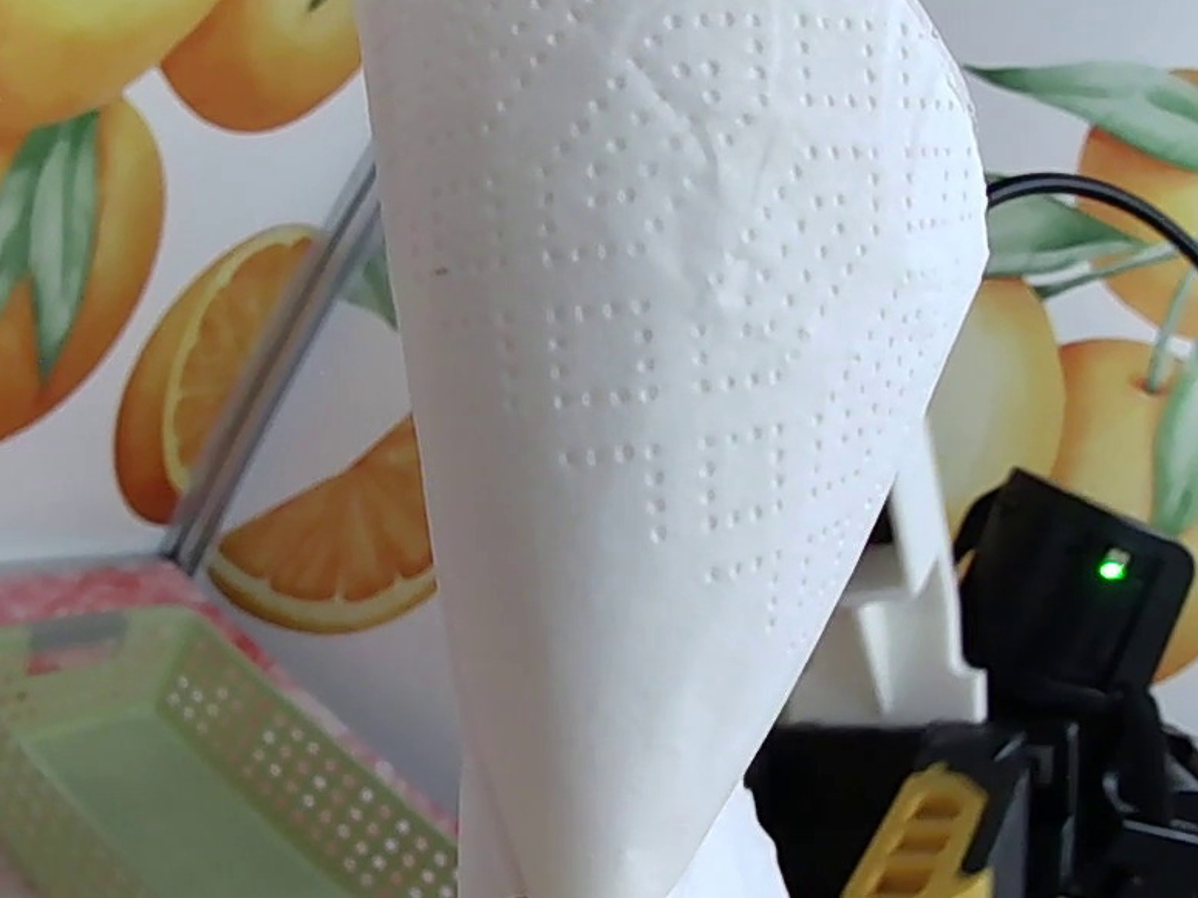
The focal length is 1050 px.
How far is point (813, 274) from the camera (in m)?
0.07
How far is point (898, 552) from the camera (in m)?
0.22
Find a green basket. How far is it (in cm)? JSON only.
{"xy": [245, 813], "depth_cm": 60.9}
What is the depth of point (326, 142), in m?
0.79
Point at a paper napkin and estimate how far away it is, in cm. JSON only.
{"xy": [679, 255], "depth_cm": 6.7}
